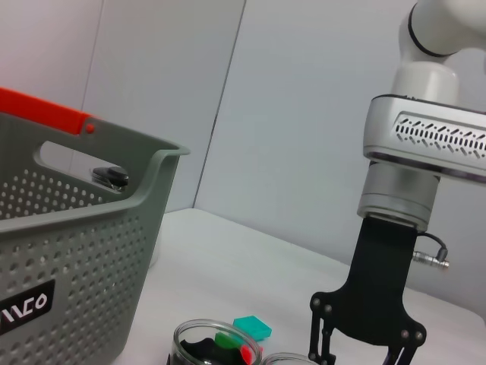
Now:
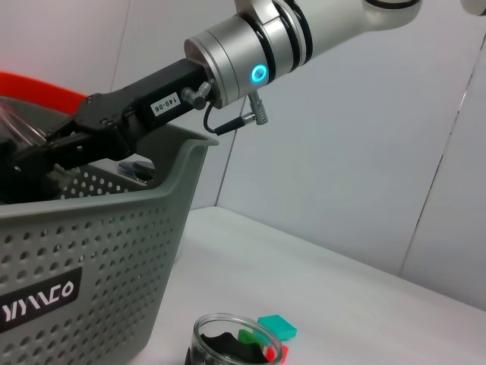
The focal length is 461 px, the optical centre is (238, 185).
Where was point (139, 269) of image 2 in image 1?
[113, 278]
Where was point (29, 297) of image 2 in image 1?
[3, 311]
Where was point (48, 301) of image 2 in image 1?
[22, 314]
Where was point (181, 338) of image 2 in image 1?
[160, 343]
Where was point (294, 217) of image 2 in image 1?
[270, 218]
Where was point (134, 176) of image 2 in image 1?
[109, 182]
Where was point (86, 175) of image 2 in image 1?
[59, 183]
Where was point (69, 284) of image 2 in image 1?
[42, 297]
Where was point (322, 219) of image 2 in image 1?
[297, 219]
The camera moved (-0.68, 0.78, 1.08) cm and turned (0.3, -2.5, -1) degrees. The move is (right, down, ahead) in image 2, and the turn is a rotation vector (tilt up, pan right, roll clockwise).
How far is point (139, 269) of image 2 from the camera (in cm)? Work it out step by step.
Same point in image 1: (113, 278)
Lens distortion: small
Corrected for the turn = (113, 278) rotated by (-0.3, 2.5, 1) degrees = (133, 277)
Shift in y = 277 - 269 = 8 px, too small to triangulate
Depth by eye ≈ 33.4 cm
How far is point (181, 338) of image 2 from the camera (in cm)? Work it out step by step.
Same point in image 1: (160, 343)
Lens distortion: small
Corrected for the turn = (160, 343) rotated by (-0.3, 2.5, 1) degrees = (178, 343)
Shift in y = 343 - 338 = 5 px, too small to triangulate
Depth by eye ≈ 44.7 cm
